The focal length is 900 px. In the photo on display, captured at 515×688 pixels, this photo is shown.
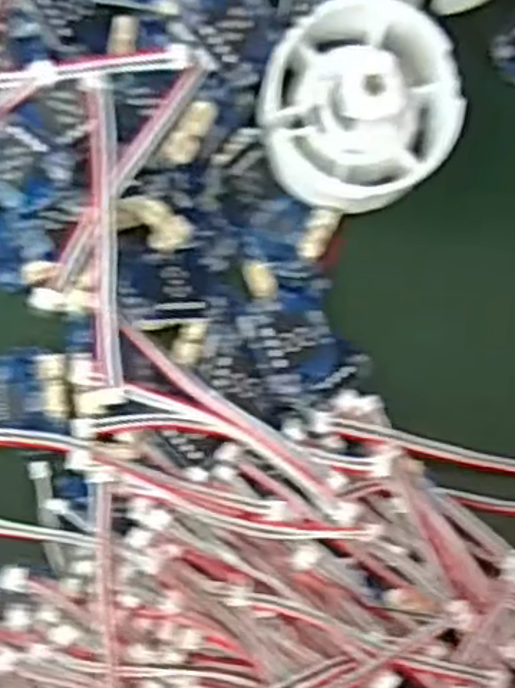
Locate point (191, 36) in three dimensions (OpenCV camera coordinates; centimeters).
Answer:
(-1.9, -8.3, 26.8)

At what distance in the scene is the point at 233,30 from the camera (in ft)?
0.880

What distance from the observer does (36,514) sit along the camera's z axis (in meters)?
0.248

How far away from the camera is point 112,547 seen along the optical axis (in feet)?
0.790

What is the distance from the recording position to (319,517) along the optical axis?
0.253 metres

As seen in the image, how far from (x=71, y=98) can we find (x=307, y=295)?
8.7 centimetres

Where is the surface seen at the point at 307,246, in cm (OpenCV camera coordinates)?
(1.5, -2.7, 27.6)

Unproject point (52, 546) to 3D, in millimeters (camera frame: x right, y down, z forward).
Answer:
(-58, 57, 247)

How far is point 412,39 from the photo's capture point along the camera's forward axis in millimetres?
278

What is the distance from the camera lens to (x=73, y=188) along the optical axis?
0.257 meters

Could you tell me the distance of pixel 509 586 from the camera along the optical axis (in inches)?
10.47

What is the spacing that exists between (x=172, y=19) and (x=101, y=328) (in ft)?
0.291

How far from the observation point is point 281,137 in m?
0.271

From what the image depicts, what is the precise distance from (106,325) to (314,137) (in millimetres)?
81

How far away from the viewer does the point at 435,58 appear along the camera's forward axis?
27.7 centimetres

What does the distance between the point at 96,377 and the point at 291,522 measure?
0.068 meters
